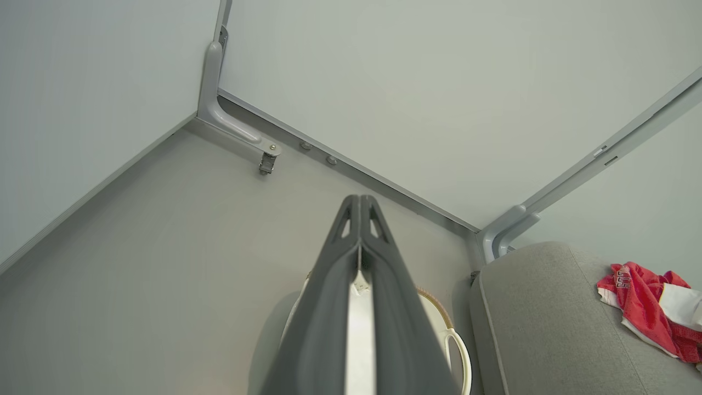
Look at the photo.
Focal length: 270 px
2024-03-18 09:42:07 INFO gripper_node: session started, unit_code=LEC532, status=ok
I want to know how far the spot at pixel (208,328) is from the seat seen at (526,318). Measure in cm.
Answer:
Around 59.2 cm
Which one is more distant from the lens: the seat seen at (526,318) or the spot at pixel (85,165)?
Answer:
The seat seen at (526,318)
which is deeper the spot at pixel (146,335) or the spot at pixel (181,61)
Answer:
The spot at pixel (181,61)
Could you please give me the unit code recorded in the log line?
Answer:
The unit code is LEC532.
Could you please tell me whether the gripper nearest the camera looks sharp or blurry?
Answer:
The part of the gripper nearest the camera looks blurry.
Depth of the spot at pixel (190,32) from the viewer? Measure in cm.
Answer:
Around 43.7 cm
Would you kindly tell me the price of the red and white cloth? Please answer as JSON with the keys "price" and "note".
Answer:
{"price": null, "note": "The price can't be told from the photo."}
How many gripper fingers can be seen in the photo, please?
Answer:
Two gripper fingers can be seen.
